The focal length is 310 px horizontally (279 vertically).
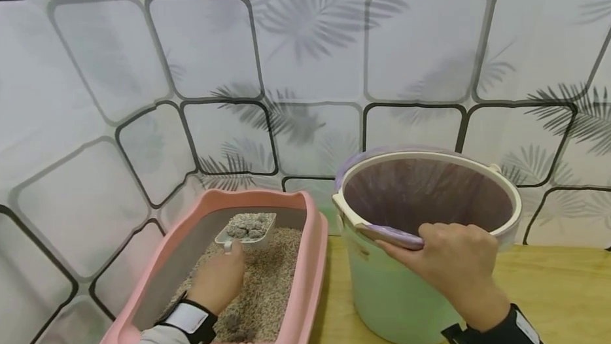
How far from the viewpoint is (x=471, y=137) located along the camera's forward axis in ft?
1.965

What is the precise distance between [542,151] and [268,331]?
2.126ft

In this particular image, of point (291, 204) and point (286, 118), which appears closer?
point (286, 118)

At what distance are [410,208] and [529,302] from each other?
32.7 cm

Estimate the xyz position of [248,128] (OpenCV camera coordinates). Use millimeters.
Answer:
(-121, -102, 692)

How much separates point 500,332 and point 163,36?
71.1 centimetres

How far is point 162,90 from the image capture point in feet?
2.173

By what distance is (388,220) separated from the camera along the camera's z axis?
585mm

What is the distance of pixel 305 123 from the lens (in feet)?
2.149

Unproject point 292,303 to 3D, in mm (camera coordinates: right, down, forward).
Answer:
(-21, 238, 503)

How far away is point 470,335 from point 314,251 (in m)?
0.335

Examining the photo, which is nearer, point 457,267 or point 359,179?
point 457,267

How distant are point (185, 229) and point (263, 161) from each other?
23.5cm

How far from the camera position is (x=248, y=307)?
62.4 cm

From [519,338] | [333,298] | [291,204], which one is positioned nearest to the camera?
[519,338]

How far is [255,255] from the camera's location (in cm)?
73.6

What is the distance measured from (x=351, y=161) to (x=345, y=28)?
9.93 inches

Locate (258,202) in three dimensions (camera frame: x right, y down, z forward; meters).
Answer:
(-0.108, 0.078, 0.732)

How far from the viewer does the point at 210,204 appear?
2.389 feet

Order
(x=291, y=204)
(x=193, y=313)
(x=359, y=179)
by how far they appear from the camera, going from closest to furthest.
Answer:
(x=193, y=313), (x=359, y=179), (x=291, y=204)

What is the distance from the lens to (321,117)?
0.642 meters

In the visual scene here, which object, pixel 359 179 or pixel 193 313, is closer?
pixel 193 313

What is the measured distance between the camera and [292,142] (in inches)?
27.08
